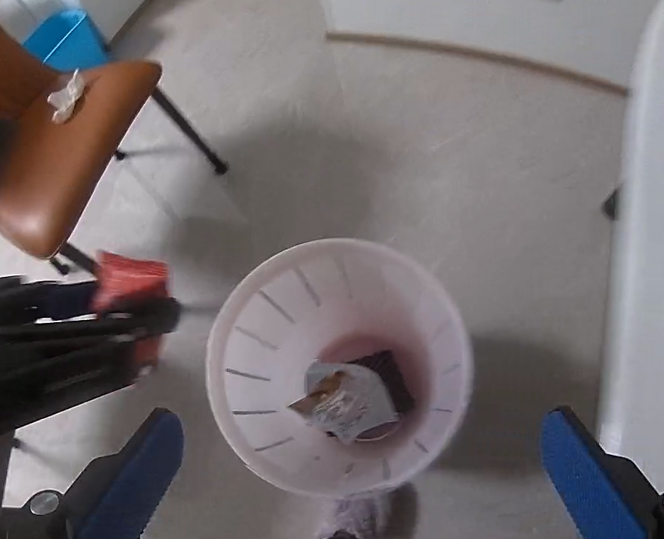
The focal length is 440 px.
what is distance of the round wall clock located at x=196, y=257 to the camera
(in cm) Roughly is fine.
Not visible
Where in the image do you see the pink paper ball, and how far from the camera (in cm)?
Pink paper ball not visible
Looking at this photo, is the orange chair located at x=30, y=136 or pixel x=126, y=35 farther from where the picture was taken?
Pixel x=126, y=35
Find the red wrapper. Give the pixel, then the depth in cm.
x=132, y=274, 21 cm
